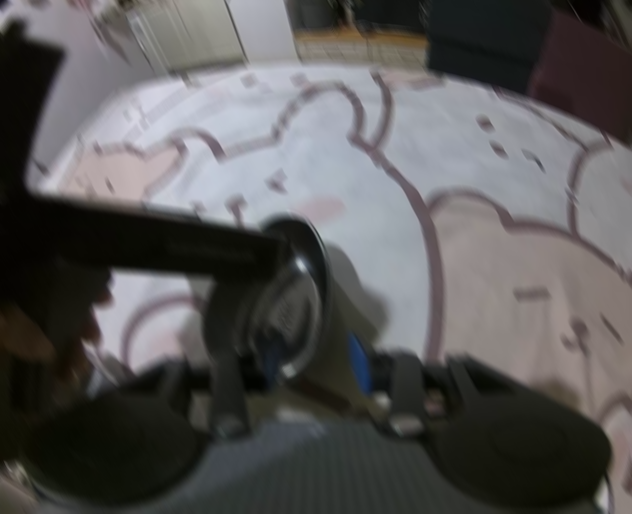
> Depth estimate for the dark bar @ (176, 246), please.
Around 10.9 centimeters
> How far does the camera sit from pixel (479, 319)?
Around 19.5 centimeters
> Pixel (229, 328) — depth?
Around 19.5 centimeters
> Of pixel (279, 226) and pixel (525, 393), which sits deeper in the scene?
Pixel (279, 226)
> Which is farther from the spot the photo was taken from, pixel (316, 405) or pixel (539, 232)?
Pixel (539, 232)
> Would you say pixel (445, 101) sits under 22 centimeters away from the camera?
No
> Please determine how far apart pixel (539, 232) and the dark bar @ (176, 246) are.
Around 27.8 centimeters
